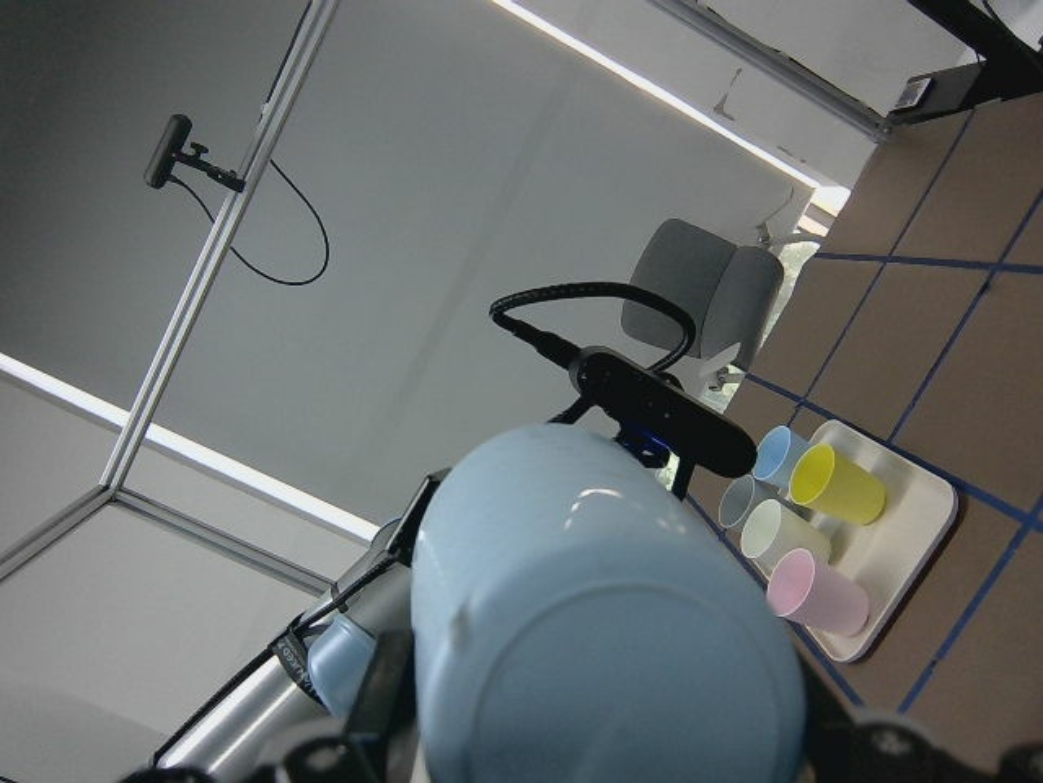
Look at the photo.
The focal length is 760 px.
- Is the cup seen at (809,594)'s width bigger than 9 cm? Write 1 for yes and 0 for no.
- 0
